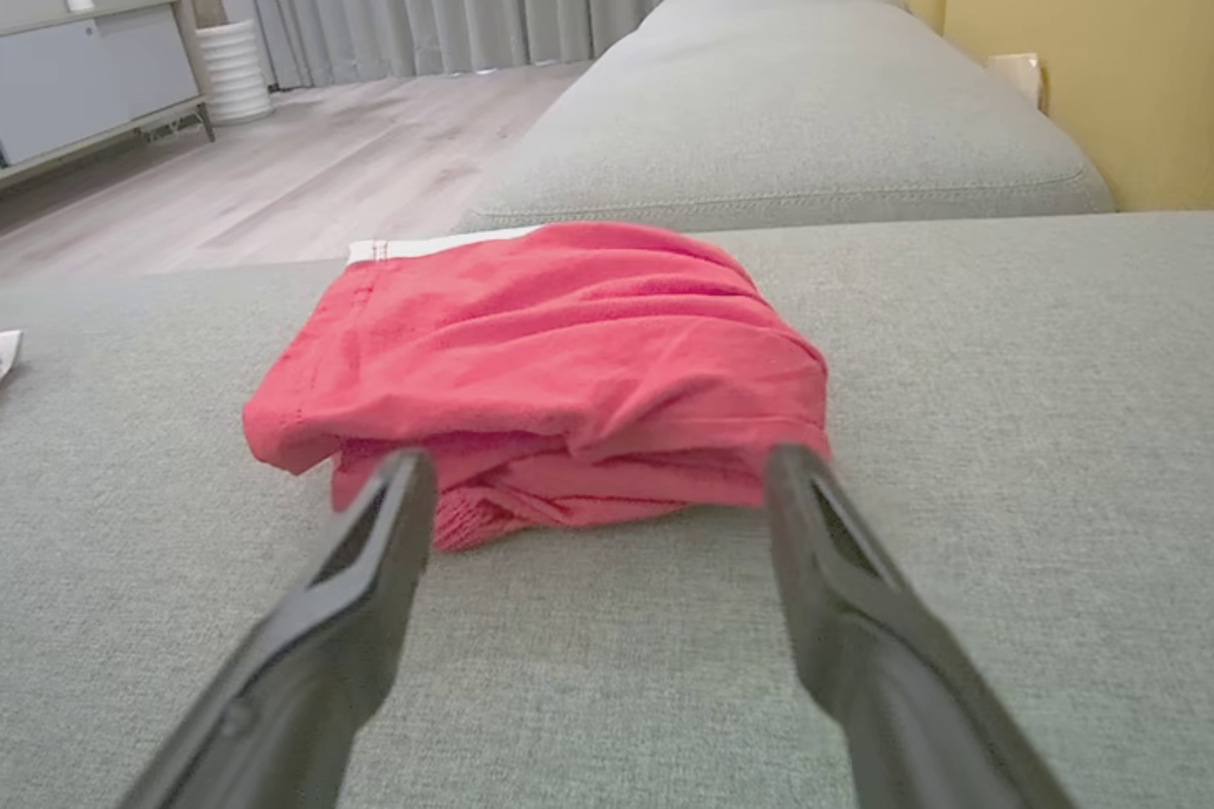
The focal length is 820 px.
0.4 meters wide hole, the garment @ <567, 353> pass or not
Yes or no? Yes.
distance from camera to the sofa seat @ <781, 107> (m)? Around 0.778 meters.
Estimate the camera's range to the garment @ <567, 353>. (Unit: m) Around 0.233 meters.
